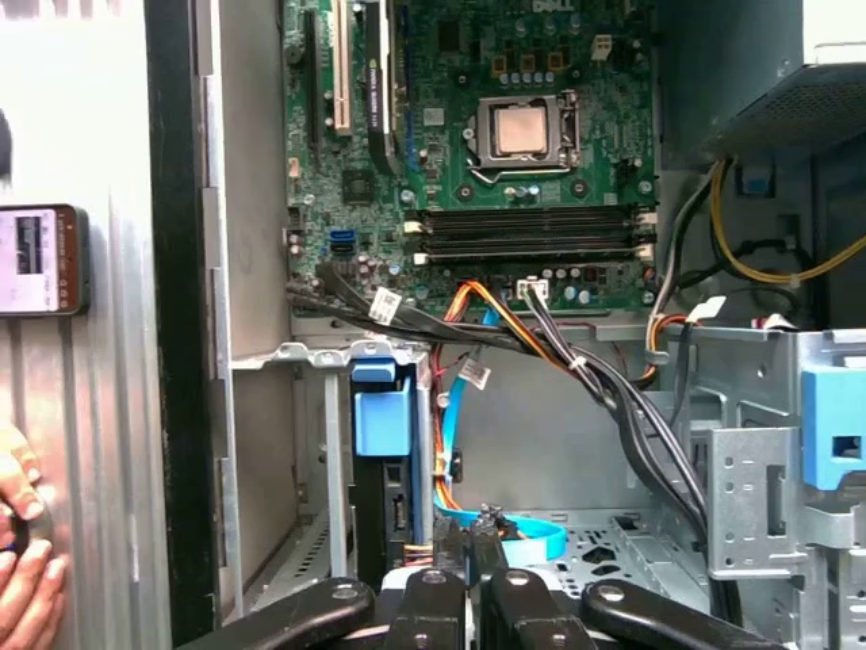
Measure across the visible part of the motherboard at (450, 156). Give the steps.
Actual size ≈ 24.4 cm
Endpoints: (287, 156), (654, 156)
Size in pixels = 654 − 287 = 367 px
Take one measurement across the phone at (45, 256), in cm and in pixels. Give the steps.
Actual size ≈ 7.8 cm
Endpoints: (45, 205), (45, 316)
Size in pixels = 316 − 205 = 111 px
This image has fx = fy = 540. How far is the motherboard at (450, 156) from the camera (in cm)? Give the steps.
Distance from the camera = focal length × actual size ÷ size in pixels = 540 × 24.4 ÷ 367 = 35.9 cm
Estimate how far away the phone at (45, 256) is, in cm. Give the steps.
Distance from the camera = focal length × actual size ÷ size in pixels = 540 × 7.8 ÷ 111 = 37.9 cm
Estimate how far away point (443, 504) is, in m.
0.282
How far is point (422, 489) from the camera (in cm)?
23.1
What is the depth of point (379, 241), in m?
0.358
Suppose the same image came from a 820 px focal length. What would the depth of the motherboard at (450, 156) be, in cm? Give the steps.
Distance from the camera = focal length × actual size ÷ size in pixels = 820 × 24.4 ÷ 367 = 54.5 cm
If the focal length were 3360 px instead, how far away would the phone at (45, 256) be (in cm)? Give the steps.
Distance from the camera = focal length × actual size ÷ size in pixels = 3360 × 7.8 ÷ 111 = 236.1 cm
